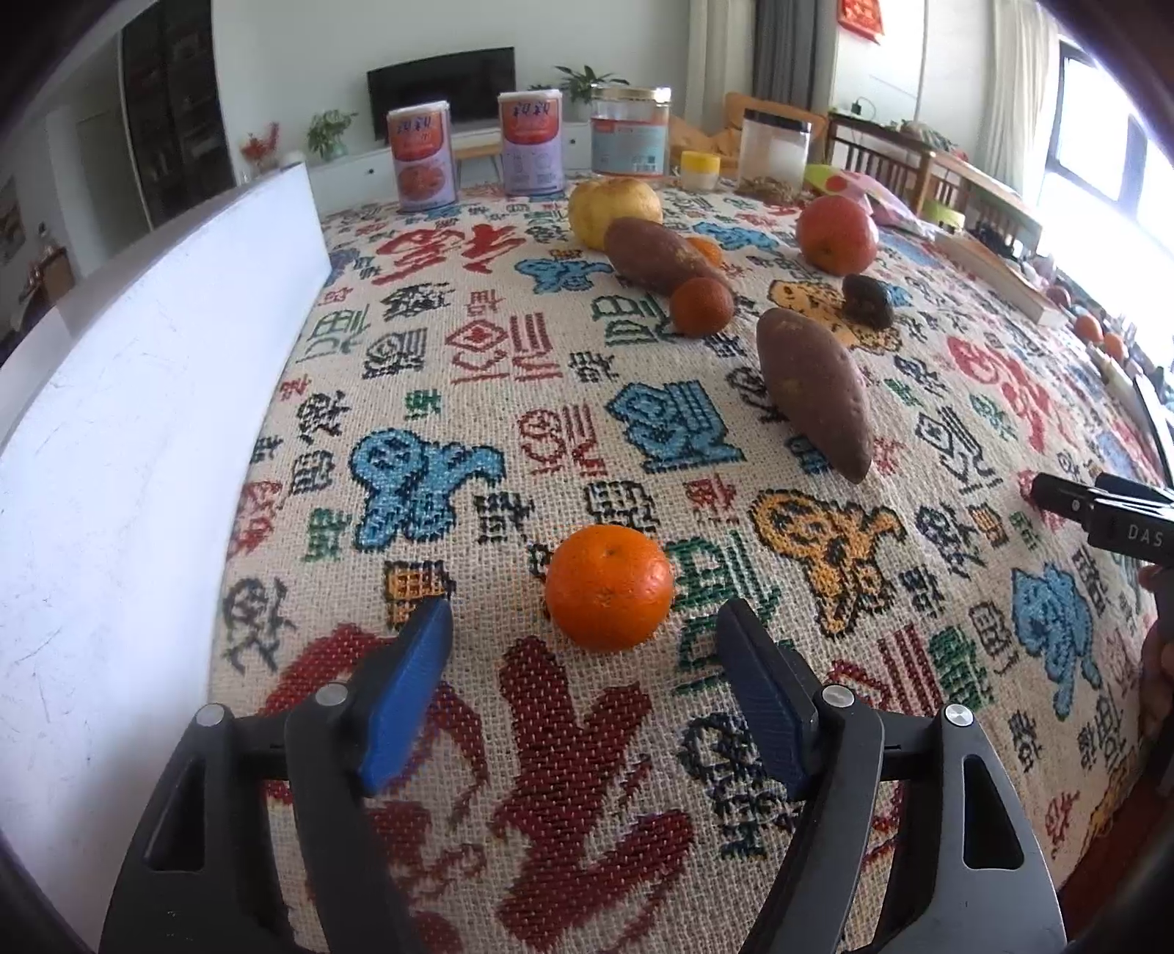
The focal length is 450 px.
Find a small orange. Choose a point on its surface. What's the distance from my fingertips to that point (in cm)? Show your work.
Where the fingertips would meet: at (580, 601), depth ≈ 13.1 cm
Small orange: at (609, 577), depth ≈ 10.2 cm
Ahead = object depth − fingertip depth = 10.2 − 13.1 = -2.9 cm
Right of the fingertips ≈ 0.7 cm
Down from the fingertips ≈ -1.3 cm
Distance = √(ahead² + right² + down²) = √((-2.9)² + 0.7² + (-1.3)²) = 3.3 cm
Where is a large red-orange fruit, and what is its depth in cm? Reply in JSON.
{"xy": [837, 236], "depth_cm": 25.1}
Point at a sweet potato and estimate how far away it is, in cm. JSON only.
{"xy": [808, 372], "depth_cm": 14.8}
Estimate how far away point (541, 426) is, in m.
0.169
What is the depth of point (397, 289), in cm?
25.4
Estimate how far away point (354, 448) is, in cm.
16.2
